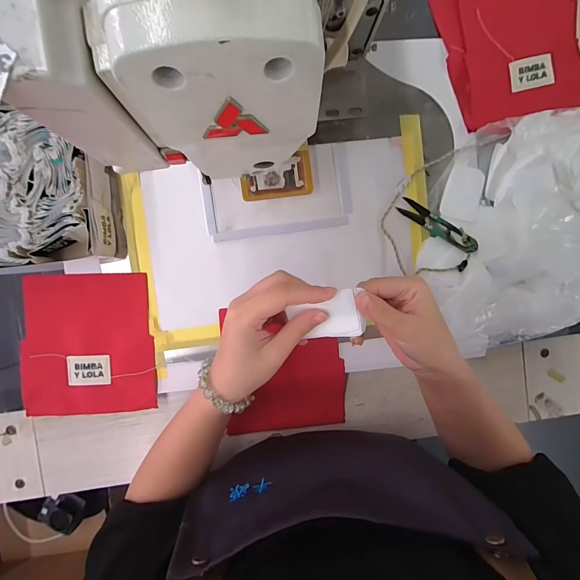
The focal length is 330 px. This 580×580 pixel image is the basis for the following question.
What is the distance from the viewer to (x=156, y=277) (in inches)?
15.17

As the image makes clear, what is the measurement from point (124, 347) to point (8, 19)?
0.319m

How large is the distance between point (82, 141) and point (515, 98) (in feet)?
1.523

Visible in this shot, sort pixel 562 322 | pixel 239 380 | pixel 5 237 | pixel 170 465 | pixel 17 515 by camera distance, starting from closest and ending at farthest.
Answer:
1. pixel 239 380
2. pixel 170 465
3. pixel 5 237
4. pixel 562 322
5. pixel 17 515

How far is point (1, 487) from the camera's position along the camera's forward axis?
0.398 m

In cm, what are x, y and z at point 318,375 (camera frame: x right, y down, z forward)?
(3.5, 10.3, 39.4)

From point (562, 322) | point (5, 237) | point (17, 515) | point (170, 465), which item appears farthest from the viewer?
point (17, 515)

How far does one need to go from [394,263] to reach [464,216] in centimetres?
10.5

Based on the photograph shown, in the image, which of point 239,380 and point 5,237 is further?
point 5,237

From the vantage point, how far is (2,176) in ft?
1.118

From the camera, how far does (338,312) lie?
0.898ft

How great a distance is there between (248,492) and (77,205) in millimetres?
334

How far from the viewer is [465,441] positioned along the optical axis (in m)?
0.340

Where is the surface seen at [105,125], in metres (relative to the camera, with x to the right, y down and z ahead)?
(-0.107, -0.096, 0.189)

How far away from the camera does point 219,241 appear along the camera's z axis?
388mm

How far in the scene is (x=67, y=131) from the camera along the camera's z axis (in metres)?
0.188

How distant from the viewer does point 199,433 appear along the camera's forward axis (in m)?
0.310

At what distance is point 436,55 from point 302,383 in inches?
16.74

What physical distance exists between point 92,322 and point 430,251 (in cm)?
41.2

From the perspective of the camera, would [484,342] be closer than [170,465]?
No

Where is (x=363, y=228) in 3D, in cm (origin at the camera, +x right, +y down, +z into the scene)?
(9.0, -7.4, 39.5)

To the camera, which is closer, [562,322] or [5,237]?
[5,237]

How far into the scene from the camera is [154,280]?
38.5 cm
